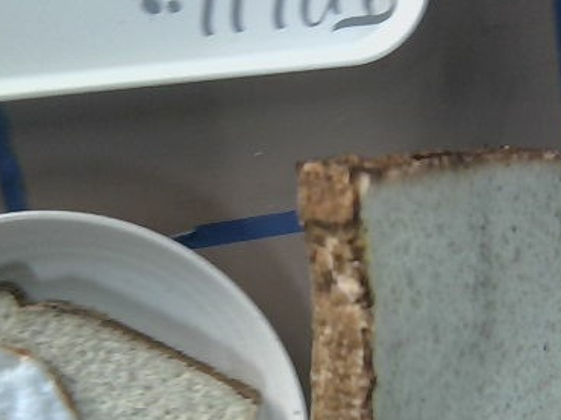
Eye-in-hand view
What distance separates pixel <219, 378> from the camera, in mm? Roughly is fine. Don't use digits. Two hundred ninety-two millimetres
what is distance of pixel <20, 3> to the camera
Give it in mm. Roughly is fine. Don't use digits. Two hundred eighty-eight millimetres
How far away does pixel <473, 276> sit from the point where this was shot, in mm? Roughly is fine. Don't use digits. One hundred sixty-four millimetres
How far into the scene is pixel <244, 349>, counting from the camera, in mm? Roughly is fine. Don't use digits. Two hundred ninety-eight millimetres
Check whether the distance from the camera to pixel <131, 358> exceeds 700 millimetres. Nope
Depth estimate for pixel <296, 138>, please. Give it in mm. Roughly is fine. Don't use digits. Three hundred two millimetres
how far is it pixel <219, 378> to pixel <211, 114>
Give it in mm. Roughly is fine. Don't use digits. One hundred eleven millimetres
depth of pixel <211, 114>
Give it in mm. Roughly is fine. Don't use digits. Two hundred ninety-nine millimetres
